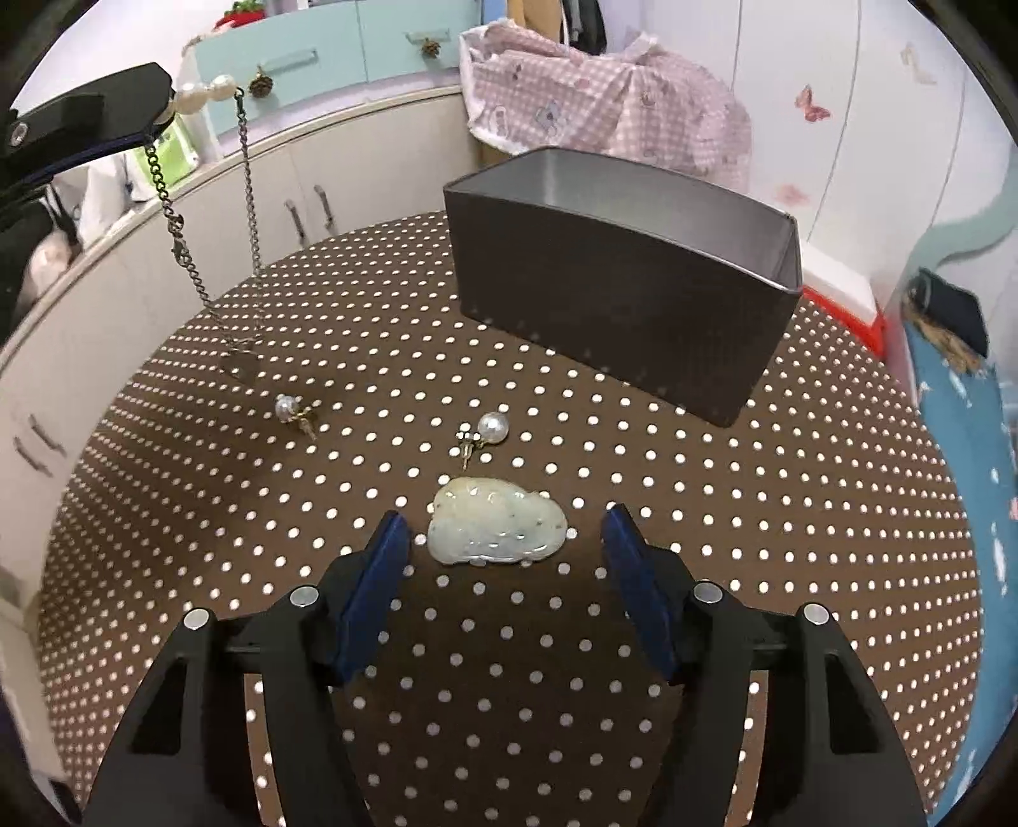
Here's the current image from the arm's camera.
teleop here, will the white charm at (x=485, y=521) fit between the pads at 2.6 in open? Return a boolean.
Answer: true
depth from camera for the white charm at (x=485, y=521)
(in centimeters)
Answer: around 12 cm
